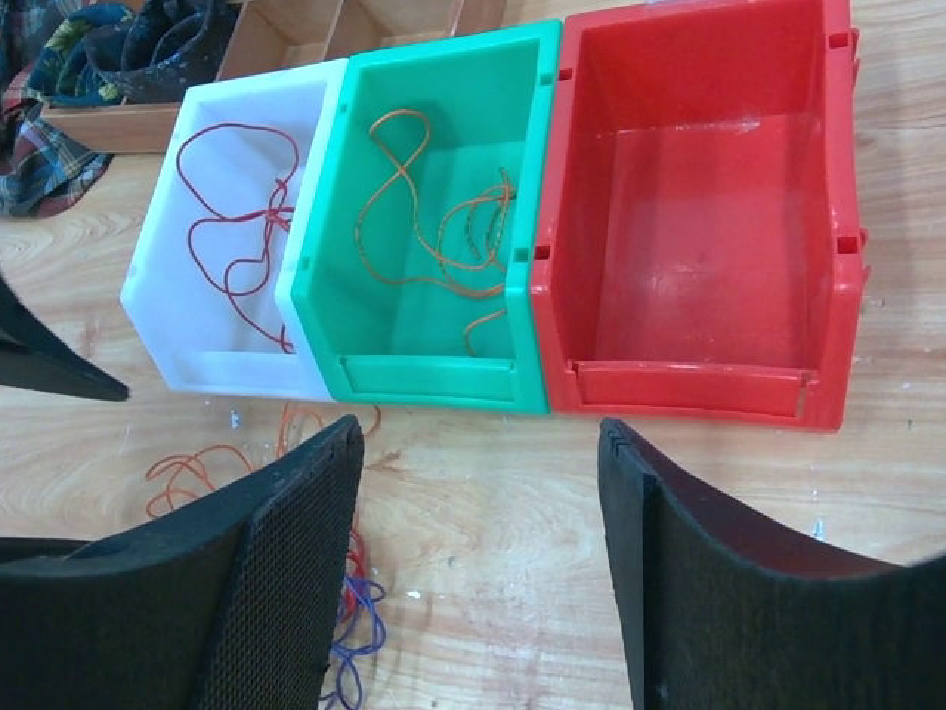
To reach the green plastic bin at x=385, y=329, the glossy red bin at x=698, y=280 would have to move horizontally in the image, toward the left.
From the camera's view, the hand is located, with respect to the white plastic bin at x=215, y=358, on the right.
